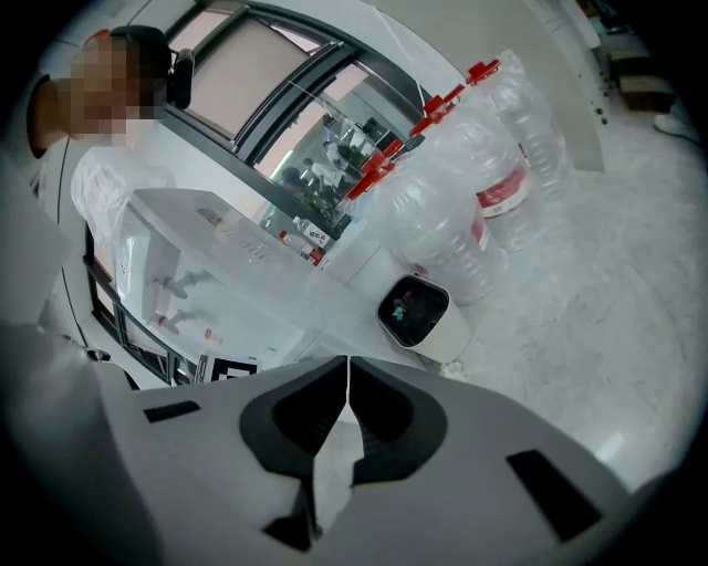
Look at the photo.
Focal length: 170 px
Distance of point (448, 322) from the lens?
34.5 cm.
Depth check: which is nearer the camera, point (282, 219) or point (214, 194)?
Point (214, 194).
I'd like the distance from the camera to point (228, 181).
69.1 cm.
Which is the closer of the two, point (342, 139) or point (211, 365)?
Point (211, 365).
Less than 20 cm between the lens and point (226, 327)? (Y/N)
N.
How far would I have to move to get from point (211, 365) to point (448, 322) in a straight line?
43.0 cm.
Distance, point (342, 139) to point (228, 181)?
69.6 cm.
